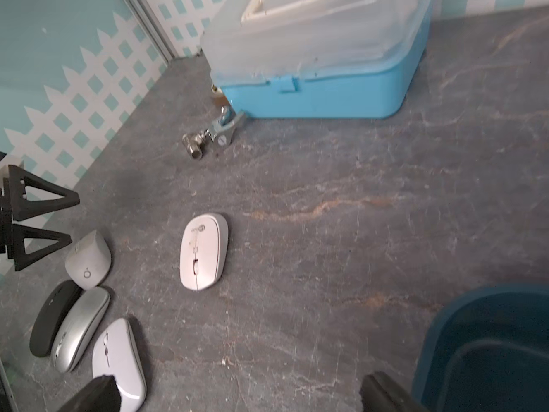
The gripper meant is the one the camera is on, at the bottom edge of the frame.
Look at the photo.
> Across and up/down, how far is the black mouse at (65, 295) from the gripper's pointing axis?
Left 0.270 metres, down 0.175 metres
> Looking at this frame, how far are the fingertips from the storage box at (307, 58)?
~0.335 metres
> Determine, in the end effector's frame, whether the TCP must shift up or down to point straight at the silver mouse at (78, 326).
Down
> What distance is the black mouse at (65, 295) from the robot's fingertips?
~0.426 metres
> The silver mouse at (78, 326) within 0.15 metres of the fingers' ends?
No
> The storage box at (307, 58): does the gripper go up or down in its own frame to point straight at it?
Up
